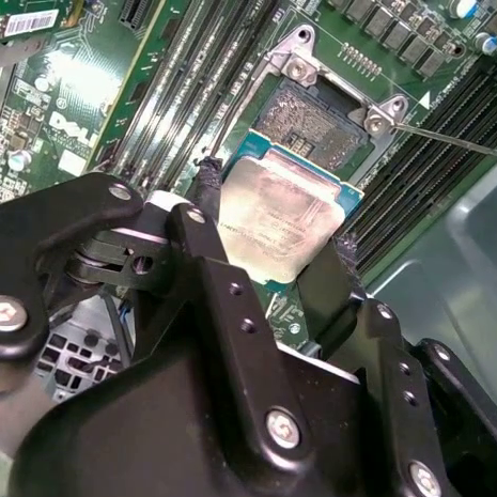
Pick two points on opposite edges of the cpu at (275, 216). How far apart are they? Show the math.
True span ~ 4.1 cm
Endpoints: (221, 185), (323, 244)
Apparent span = sqrt((323 - 221)**2 + (244 - 185)**2) = 118 px
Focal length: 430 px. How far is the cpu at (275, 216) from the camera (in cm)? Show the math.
Depth = focal length * true span / apparent span = 430 * 4.1 / 118 = 14.9 cm
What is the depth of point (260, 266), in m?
0.155
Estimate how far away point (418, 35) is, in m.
0.180
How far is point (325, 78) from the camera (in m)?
0.194
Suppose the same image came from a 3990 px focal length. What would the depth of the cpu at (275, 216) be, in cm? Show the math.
Depth = focal length * true span / apparent span = 3990 * 4.1 / 118 = 138.6 cm
